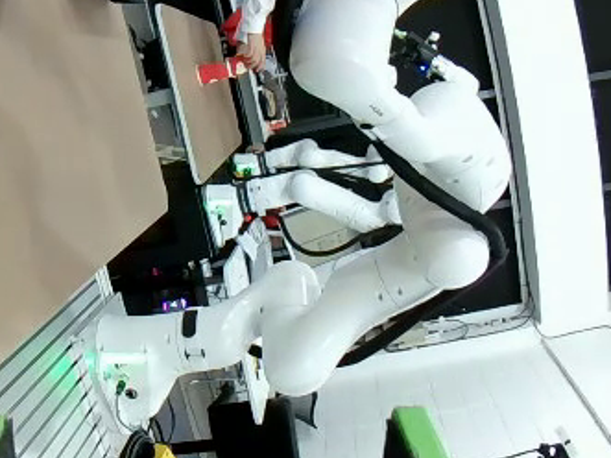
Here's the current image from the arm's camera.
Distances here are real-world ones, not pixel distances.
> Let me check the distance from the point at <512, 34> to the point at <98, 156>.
358cm
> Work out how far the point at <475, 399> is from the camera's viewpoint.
388cm
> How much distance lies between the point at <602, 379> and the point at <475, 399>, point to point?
79cm
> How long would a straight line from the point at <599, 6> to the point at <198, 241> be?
324cm
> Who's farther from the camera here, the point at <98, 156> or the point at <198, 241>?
the point at <198, 241>
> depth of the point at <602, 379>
368cm
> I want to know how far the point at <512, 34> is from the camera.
394cm
